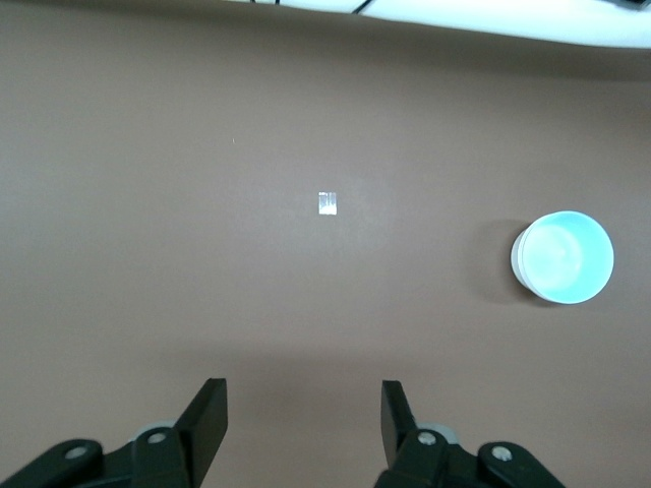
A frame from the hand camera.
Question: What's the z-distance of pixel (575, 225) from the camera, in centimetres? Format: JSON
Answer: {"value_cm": 52.2}

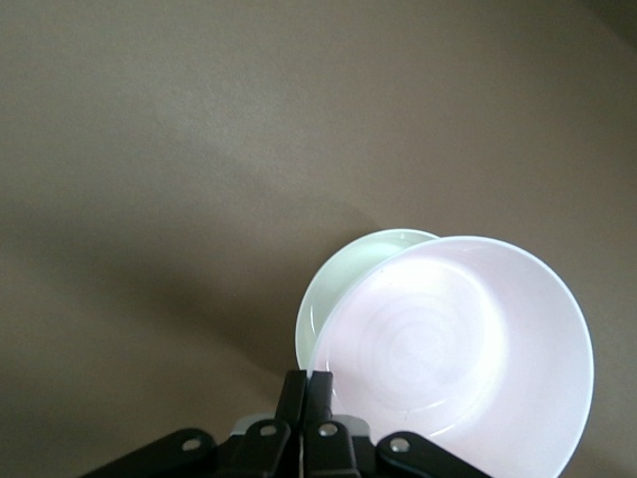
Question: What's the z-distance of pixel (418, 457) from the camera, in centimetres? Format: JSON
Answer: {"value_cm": 10.4}

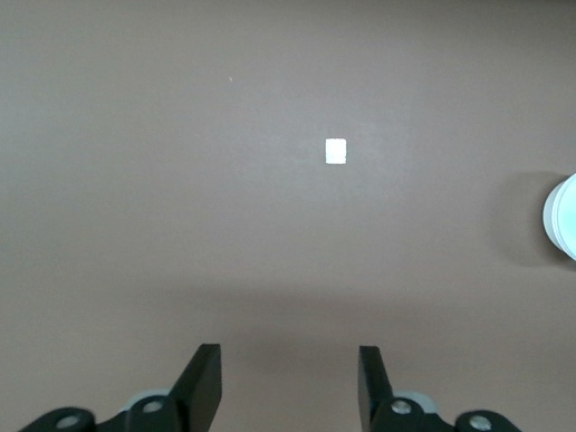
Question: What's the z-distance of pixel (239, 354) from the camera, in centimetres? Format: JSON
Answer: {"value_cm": 54.8}

